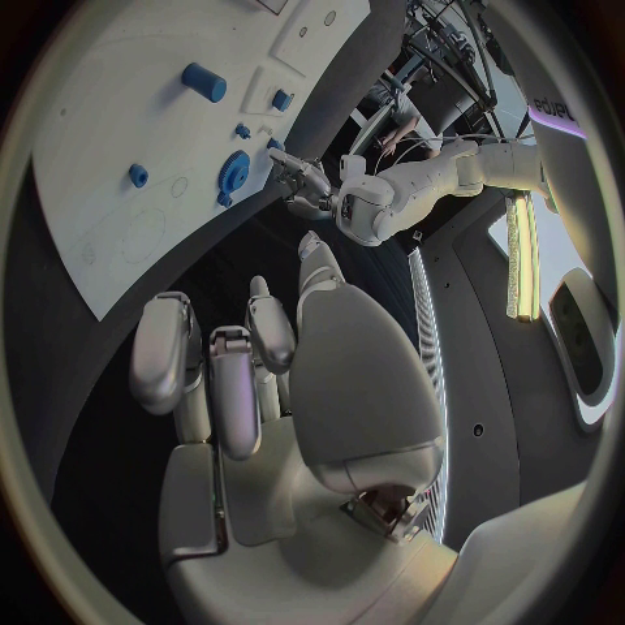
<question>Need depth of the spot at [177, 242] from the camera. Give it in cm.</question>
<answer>22.0 centimeters</answer>
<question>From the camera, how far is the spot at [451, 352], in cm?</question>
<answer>129.6 centimeters</answer>
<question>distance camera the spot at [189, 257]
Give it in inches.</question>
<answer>11.5 inches</answer>
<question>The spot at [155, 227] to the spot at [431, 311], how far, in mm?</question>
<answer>2287 millimeters</answer>
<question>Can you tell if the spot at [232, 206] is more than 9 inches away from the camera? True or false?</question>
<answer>true</answer>
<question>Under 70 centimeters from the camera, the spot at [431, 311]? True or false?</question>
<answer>false</answer>
